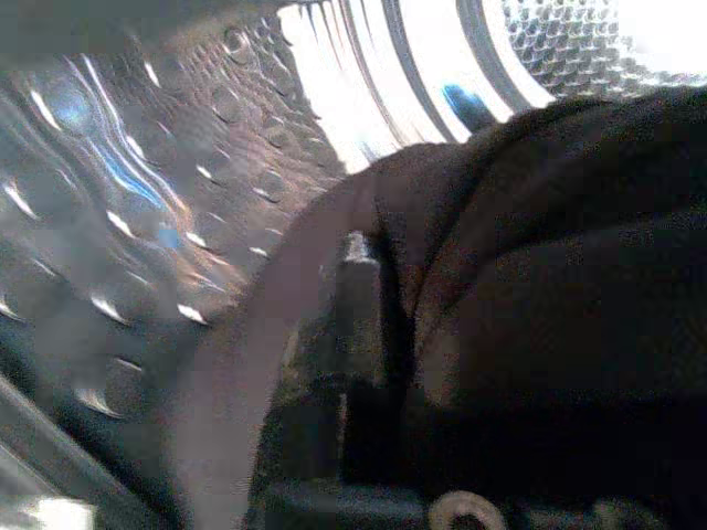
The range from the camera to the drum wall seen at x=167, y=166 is 30.3 centimetres.
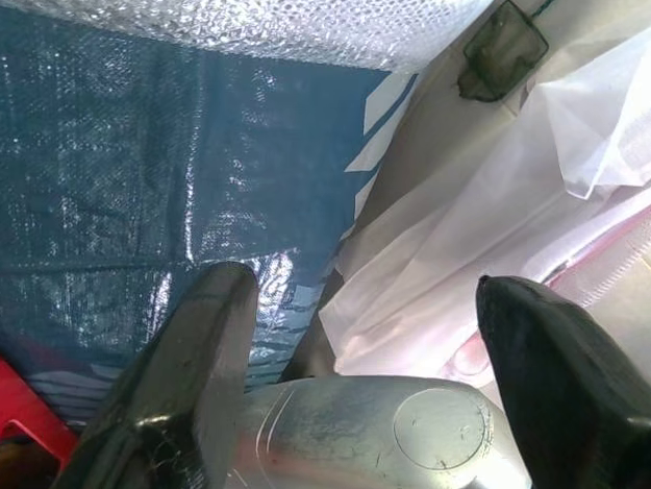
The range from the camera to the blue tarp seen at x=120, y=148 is 31.7 centimetres.
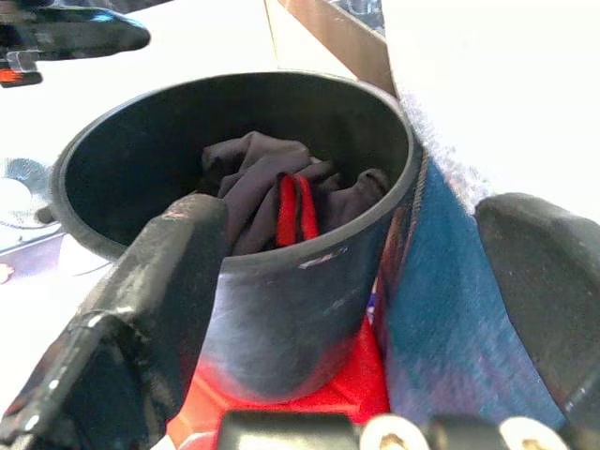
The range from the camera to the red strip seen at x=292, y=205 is 31.3 centimetres.
